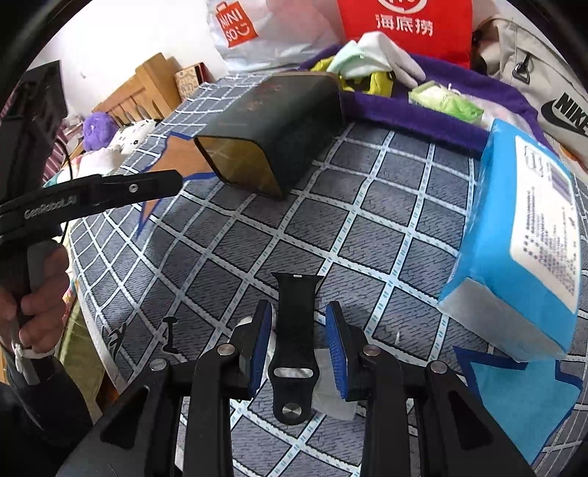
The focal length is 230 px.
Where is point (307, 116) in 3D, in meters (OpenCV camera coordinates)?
(0.006, -0.101, 0.151)

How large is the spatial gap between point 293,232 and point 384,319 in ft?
0.285

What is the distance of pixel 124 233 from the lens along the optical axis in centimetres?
21.5

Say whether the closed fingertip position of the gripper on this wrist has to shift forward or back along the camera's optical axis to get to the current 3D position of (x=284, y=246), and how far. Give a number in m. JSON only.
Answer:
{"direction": "forward", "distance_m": 0.031}

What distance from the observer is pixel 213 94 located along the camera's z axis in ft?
1.090

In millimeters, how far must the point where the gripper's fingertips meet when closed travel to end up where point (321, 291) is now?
19

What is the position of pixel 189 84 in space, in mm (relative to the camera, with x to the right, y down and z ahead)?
(-403, -612, 596)

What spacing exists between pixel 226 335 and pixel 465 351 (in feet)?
0.508

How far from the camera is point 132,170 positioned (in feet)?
0.879

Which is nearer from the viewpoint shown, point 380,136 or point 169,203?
point 380,136

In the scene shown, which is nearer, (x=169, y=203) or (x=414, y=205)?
(x=414, y=205)

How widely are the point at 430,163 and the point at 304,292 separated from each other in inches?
6.07

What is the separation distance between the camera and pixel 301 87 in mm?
150

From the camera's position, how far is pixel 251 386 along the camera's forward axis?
0.214ft

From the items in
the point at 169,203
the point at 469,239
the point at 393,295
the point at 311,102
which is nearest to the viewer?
the point at 469,239

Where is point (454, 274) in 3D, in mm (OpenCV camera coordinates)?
(81, 13, 97)

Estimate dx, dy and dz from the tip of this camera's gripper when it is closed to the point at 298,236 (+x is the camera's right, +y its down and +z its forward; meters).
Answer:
(-0.001, -0.046, 0.031)

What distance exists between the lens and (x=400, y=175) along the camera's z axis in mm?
166

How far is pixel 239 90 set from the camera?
0.315 meters

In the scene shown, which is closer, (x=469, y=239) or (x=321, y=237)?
(x=469, y=239)

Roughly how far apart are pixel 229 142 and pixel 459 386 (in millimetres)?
180

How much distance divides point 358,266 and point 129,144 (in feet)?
4.162

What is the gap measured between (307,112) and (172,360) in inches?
8.36

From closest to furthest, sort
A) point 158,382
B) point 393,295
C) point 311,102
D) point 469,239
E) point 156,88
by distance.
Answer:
1. point 158,382
2. point 469,239
3. point 393,295
4. point 311,102
5. point 156,88

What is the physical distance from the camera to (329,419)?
104 mm

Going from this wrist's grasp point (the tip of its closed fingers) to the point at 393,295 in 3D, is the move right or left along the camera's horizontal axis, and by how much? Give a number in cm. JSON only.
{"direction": "right", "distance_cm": 5.6}

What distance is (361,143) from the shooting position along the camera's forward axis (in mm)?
190
